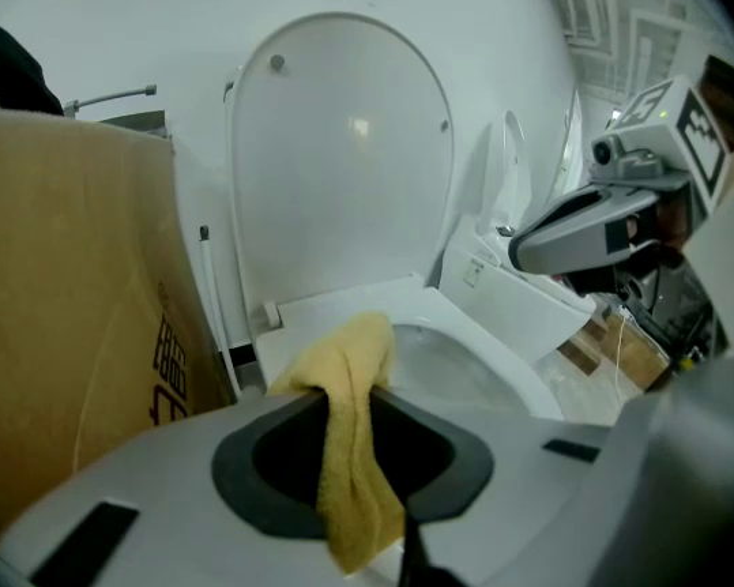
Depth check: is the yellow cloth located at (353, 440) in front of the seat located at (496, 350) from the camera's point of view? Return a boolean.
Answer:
true
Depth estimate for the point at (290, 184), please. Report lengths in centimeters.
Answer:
19.6 centimeters
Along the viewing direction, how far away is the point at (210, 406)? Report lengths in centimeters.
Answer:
24.7 centimeters
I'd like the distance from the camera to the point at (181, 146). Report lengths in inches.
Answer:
9.3 inches
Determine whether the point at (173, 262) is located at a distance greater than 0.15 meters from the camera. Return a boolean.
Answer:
true
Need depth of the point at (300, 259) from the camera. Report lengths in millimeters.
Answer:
251 millimeters
